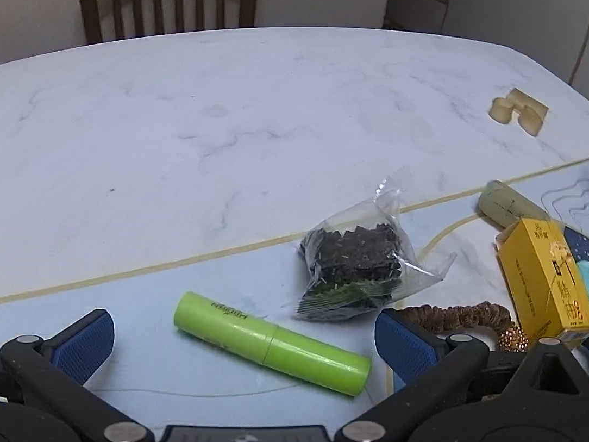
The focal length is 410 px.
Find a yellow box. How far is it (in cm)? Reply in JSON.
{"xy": [543, 279], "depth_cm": 15.8}
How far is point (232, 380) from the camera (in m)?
0.155
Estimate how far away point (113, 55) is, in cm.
36.7
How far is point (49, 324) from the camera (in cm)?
16.6
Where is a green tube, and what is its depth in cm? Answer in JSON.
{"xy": [256, 340], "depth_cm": 15.2}
